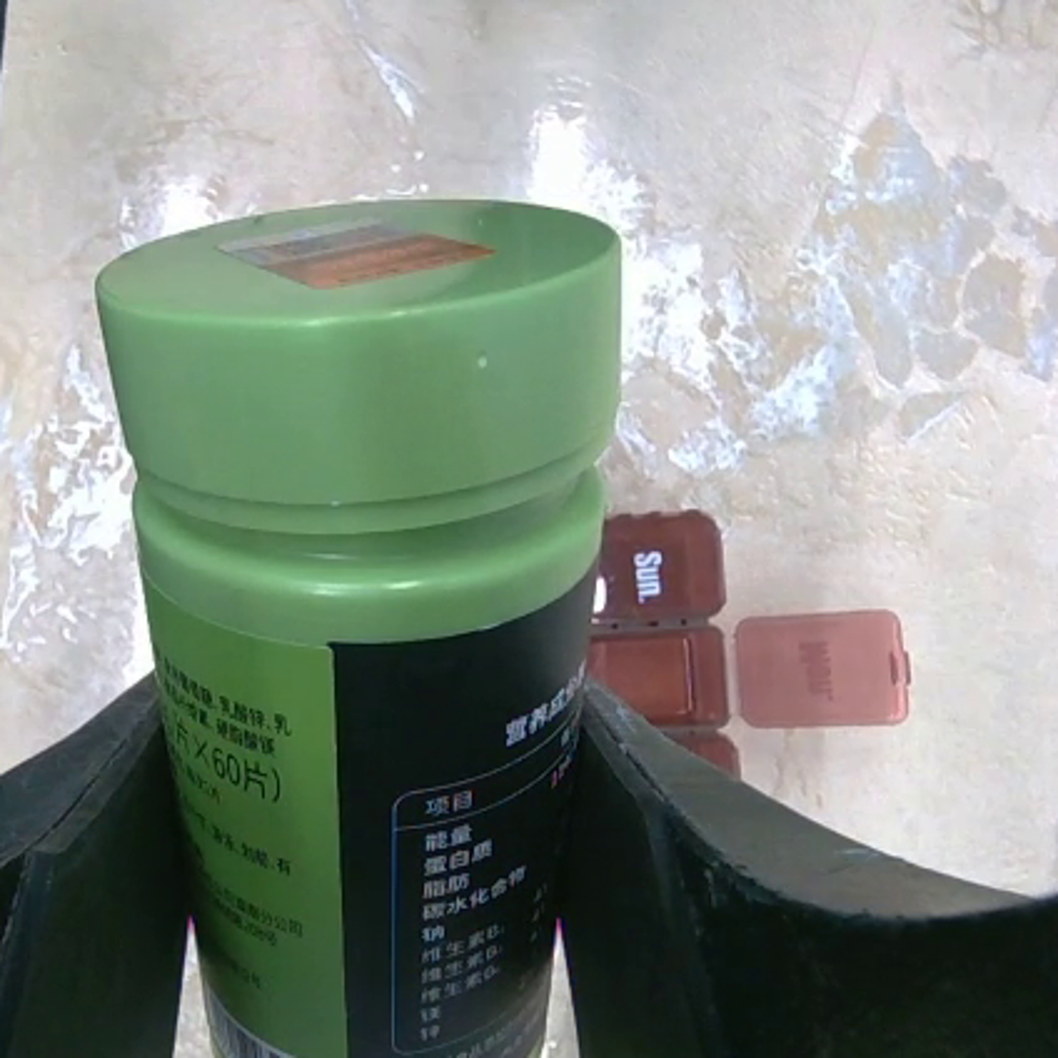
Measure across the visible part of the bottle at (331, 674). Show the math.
True size: about 4.4 cm
Edge pixels: (158, 674), (582, 674)
Size in the image = 582 - 158 = 424 px
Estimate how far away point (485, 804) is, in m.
0.099
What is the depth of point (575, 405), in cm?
8.5
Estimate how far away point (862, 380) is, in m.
0.280
